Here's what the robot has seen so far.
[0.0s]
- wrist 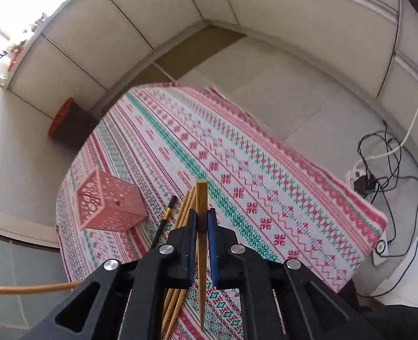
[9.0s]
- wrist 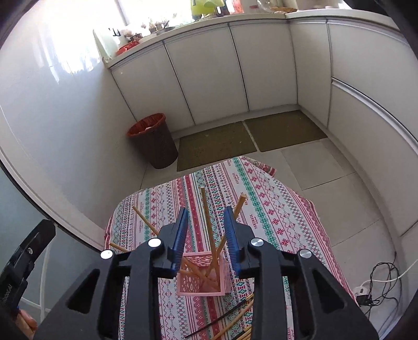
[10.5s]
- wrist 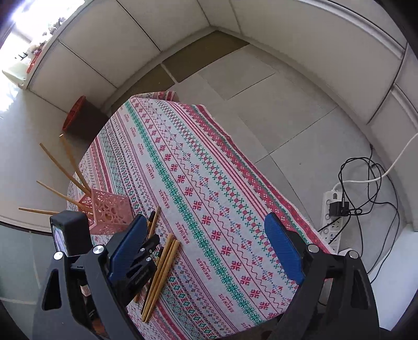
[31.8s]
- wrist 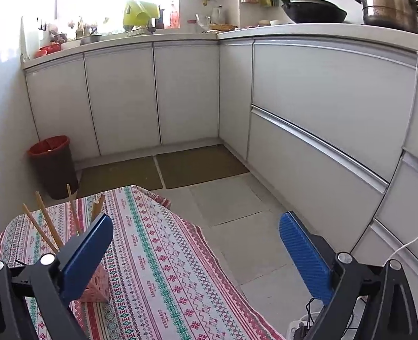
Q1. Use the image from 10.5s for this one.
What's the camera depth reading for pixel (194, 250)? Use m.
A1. ~0.239 metres

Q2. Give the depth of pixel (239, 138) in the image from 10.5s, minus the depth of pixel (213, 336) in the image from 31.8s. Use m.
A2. 0.279 metres

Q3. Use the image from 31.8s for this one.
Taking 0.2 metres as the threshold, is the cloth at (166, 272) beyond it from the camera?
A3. yes

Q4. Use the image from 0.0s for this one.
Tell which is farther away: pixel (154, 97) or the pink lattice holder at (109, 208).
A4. pixel (154, 97)

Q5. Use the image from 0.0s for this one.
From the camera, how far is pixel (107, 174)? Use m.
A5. ~0.249 metres

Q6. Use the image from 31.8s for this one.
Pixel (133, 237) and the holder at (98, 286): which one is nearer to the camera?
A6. the holder at (98, 286)

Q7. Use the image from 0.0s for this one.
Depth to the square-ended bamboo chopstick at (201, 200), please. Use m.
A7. ~0.112 metres

